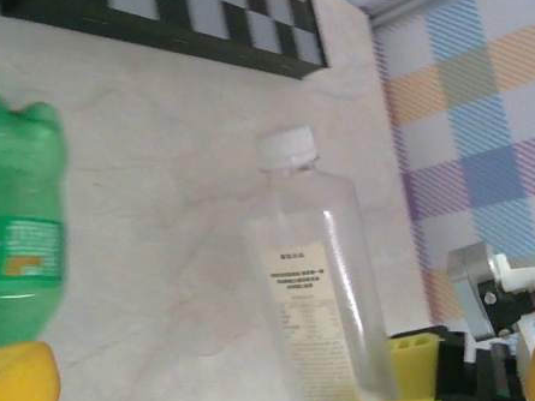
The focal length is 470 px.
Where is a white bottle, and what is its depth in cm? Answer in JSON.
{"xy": [307, 241], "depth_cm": 22.7}
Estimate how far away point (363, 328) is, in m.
0.24
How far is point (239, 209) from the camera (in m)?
0.45
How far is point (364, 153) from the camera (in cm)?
68.6
